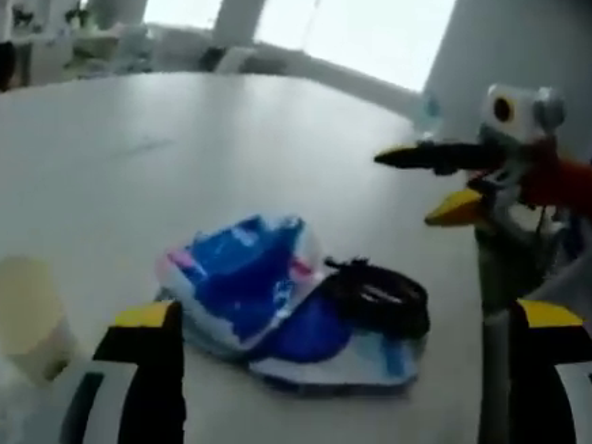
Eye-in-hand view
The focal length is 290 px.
How far does the flat blue-and-white plastic packet near (306,341) lie from the point of view of this shot? Answer in metres. Round it.
about 0.2 metres

How far does the spot at (292,25) lie from the point of view of this shot? Answer in metres. Round it.
about 2.3 metres

How far does the spot at (296,37) lie from the point of view of this shot? Answer in metres. Round it.
about 2.3 metres

How far does the spot at (192,10) lie from the point of view of this shot? Answer in metres. Round it.
about 2.7 metres

How far does the spot at (140,75) lie from the point of view of this shot? Answer in metres. Round it.
about 0.9 metres

How far does the spot at (498,105) lie from the point of view of this shot? Answer in metres. Round it.
about 0.2 metres

